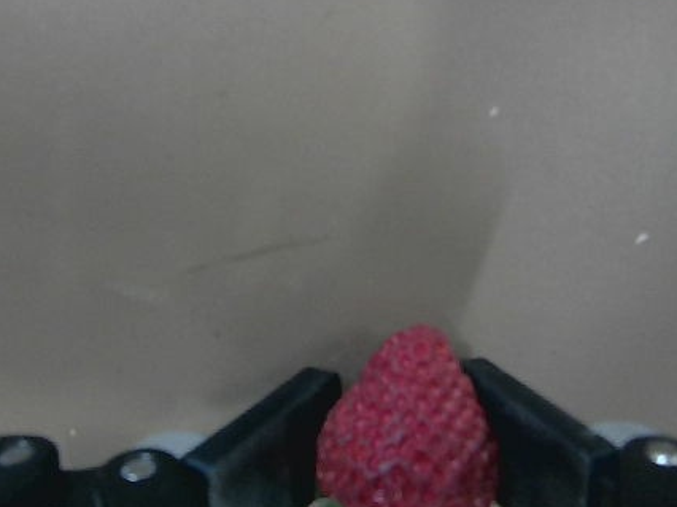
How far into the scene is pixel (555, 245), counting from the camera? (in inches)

Depth: 5.3 inches.

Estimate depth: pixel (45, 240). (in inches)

Depth: 4.8 inches.

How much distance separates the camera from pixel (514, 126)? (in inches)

Close to 4.8 inches.

